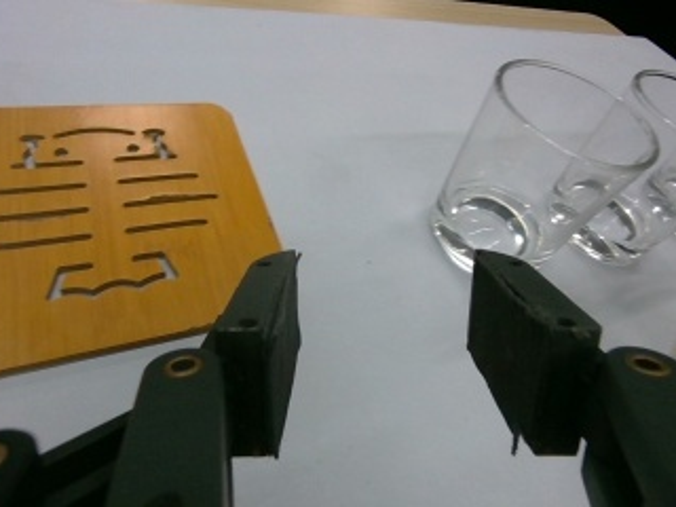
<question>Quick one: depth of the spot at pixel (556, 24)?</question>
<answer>55.7 cm</answer>
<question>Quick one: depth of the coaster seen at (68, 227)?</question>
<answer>19.2 cm</answer>
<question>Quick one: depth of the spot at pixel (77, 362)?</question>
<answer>16.2 cm</answer>
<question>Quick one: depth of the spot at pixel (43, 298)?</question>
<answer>17.0 cm</answer>
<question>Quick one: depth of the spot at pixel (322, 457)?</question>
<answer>16.1 cm</answer>
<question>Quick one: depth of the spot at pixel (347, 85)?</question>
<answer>31.8 cm</answer>
